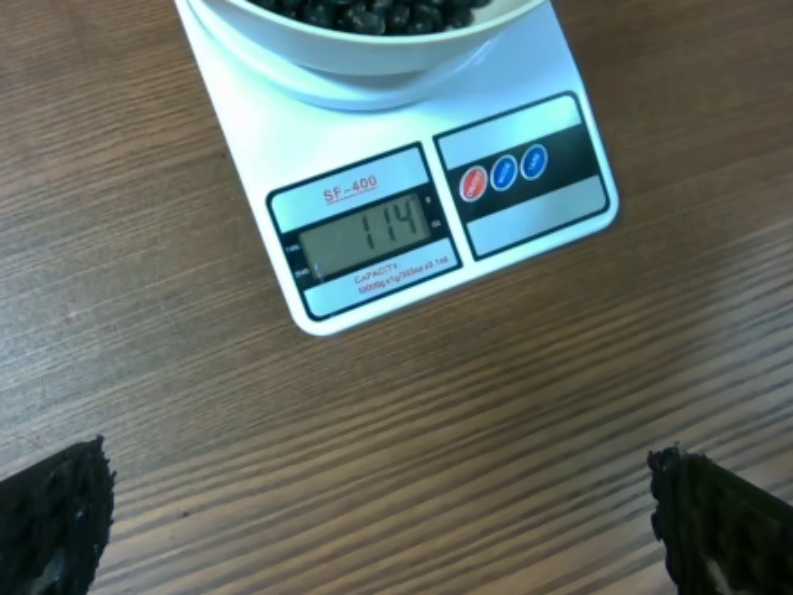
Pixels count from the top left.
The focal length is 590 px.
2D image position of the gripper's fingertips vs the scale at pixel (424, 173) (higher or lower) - lower
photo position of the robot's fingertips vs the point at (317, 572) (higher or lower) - higher
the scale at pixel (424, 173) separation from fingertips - 166 millimeters
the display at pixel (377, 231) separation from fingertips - 154 millimeters
